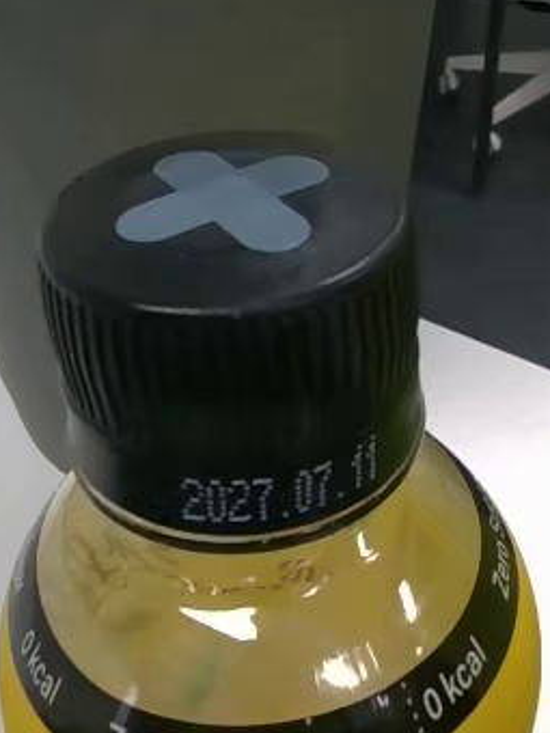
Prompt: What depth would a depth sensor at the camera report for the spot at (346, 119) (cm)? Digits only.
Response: 23.1

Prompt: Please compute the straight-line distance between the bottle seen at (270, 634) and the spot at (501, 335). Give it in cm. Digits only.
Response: 154.3

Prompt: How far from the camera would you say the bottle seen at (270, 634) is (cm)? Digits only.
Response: 7.5

